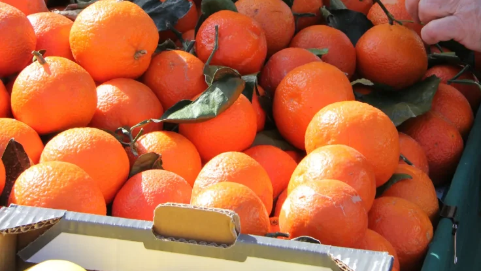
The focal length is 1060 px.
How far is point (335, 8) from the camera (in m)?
1.16
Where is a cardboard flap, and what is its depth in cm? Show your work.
Position in the image: (195, 224)
Opposite edges: (153, 220), (240, 229)
Apparent size = √((240 − 153)² + (229 − 220)²) = 87 px
Actual size ≈ 6.1 cm
Depth = focal length × actual size ÷ apparent size = 1060 × 6.1 ÷ 87 = 74.3 cm
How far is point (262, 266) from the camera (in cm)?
74.3
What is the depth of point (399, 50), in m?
1.06
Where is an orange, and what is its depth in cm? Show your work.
Position in the image: (58, 188)
Opposite edges: (14, 182), (102, 196)
Apparent size = √((102 − 14)² + (196 − 182)²) = 89 px
Actual size ≈ 6.8 cm
Depth = focal length × actual size ÷ apparent size = 1060 × 6.8 ÷ 89 = 81.0 cm
